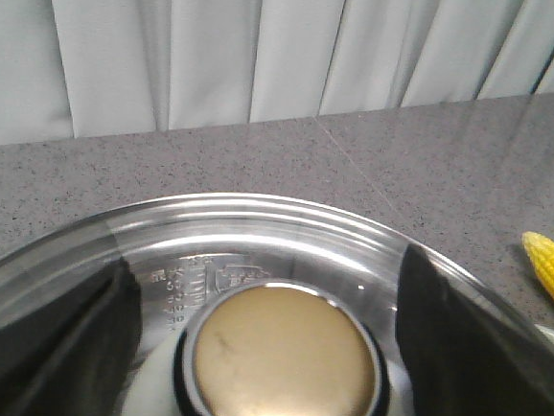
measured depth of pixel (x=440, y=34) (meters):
0.57
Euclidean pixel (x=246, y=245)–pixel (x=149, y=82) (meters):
0.31
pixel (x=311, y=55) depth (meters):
0.52
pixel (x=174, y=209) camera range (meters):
0.21
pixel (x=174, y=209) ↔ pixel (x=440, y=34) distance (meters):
0.48
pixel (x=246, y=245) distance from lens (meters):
0.22
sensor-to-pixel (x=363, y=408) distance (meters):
0.09
